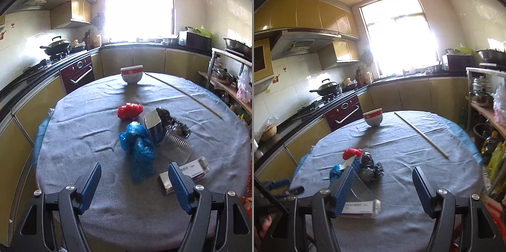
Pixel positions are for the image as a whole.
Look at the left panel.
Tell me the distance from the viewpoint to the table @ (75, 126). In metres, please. Maybe 0.395 metres.
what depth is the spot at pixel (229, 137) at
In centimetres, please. Roughly 29.9 centimetres.
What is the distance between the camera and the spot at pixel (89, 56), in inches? About 41.2 inches from the camera.
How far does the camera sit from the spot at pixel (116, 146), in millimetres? Close to 318 millimetres.
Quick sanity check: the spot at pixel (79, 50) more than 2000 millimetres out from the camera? no
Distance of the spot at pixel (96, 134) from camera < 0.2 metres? no
